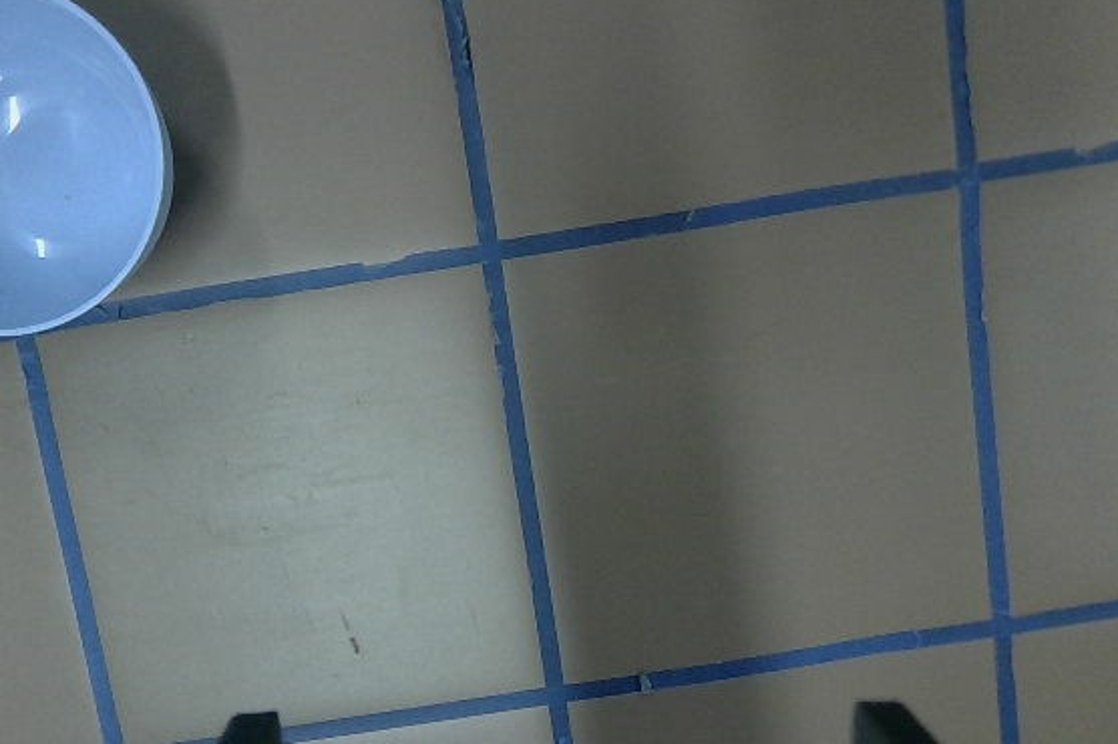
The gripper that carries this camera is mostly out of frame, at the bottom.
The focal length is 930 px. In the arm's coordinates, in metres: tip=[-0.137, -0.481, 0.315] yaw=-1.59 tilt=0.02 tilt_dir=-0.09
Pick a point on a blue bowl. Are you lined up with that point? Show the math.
Blue bowl: at (5, 159)
Going straight down, the gripper lands at: (516, 443)
Gap right in the image ~ -0.245 m
Gap up in the image ~ 0.147 m
Image right, in the arm's axes = (cos(yaw), sin(yaw)) = (cos(-1.59), sin(-1.59)) = (-0.019, -1.000)
Image up, in the arm's axes = (-sin(yaw), cos(yaw)) = (1.000, -0.019)
Move = gap right * image right + gap up * image up = -0.245 * (-0.019, -1.000) + 0.147 * (1.000, -0.019) = (0.152, 0.242) m
New position = tip + move = (-0.137, -0.481) + (0.152, 0.242) = (0.015, -0.239) m
Distance to move = sqrt(0.152**2 + 0.242**2) = 0.286 m
Lined up (within 0.02 m)? 0.286 >= 0.02, so no
